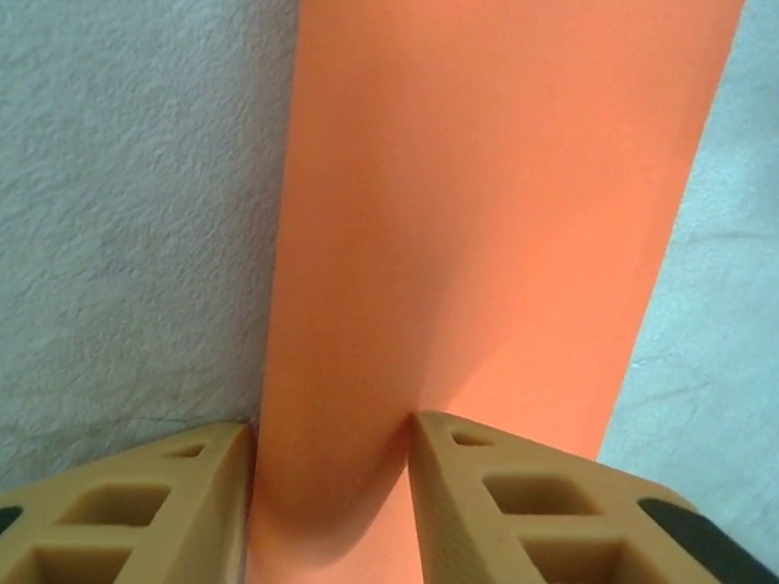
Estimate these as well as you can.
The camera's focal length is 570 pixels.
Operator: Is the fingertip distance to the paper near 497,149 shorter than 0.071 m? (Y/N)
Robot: Y.
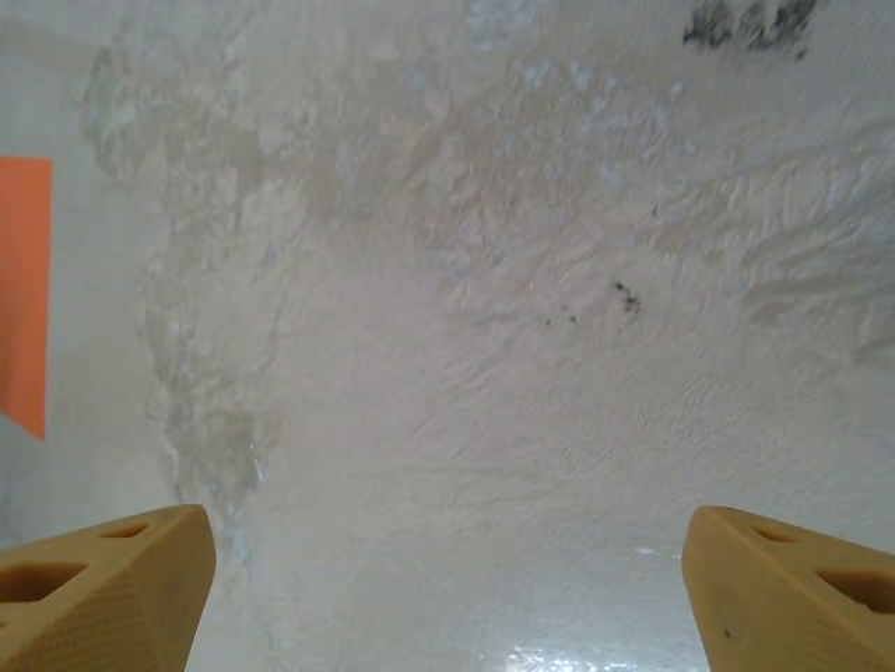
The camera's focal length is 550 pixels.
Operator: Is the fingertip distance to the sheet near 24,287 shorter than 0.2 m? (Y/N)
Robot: N.
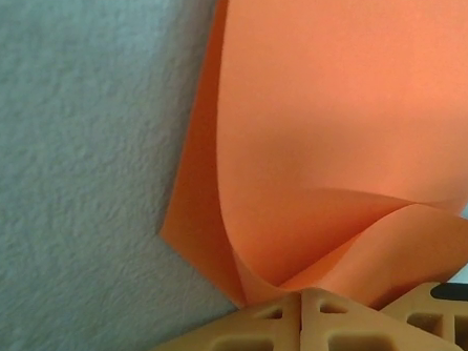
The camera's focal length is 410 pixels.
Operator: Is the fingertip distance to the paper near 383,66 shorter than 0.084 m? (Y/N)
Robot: Y.
